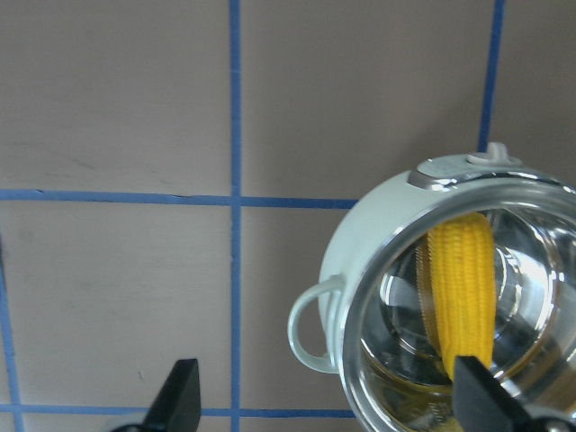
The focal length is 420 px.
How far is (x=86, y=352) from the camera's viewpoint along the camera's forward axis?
0.443 m

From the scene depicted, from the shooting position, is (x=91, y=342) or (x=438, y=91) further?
(x=91, y=342)

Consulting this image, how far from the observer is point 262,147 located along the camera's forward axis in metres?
0.402

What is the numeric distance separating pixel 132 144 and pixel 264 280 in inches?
7.32

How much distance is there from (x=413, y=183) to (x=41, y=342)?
16.13 inches

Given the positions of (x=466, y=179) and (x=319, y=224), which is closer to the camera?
(x=466, y=179)

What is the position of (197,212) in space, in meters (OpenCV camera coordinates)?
(-0.094, -0.002, 0.414)

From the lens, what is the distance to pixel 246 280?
43.0cm

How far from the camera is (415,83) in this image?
15.47 inches

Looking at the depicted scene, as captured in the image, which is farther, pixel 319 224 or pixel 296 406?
pixel 296 406

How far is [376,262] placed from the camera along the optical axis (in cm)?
28.9

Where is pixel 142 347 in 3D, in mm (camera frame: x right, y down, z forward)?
(-159, 141, 443)

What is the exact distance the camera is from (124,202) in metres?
0.410

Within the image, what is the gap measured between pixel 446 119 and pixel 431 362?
9.12 inches

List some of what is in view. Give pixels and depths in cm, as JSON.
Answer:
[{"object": "pot", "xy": [378, 235], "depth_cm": 29.8}]

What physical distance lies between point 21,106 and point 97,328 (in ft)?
0.758

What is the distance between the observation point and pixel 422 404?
1.217ft

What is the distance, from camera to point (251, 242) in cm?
42.2
